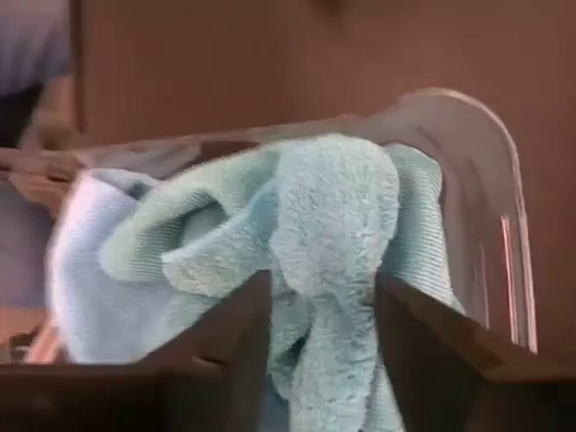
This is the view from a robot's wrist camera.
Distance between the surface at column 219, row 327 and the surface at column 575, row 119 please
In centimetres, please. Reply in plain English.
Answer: A straight line from the surface at column 219, row 327 to the surface at column 575, row 119 would be 25 cm long.
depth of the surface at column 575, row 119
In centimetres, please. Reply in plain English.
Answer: The surface at column 575, row 119 has a depth from the camera of 23 cm.
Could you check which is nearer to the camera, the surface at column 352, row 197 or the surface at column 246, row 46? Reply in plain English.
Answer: When the surface at column 352, row 197 and the surface at column 246, row 46 are compared by distance to the camera, the closer is the surface at column 352, row 197.
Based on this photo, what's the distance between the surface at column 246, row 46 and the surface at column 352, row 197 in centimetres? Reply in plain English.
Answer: Measured in 3D, the distance from the surface at column 246, row 46 to the surface at column 352, row 197 is 19 cm.
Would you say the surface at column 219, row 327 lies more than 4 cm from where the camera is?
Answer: yep
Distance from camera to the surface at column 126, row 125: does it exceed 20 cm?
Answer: yep
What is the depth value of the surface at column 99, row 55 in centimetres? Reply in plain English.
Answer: In camera coordinates, the surface at column 99, row 55 has a depth of 29 cm.
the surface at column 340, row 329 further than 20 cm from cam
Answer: nope
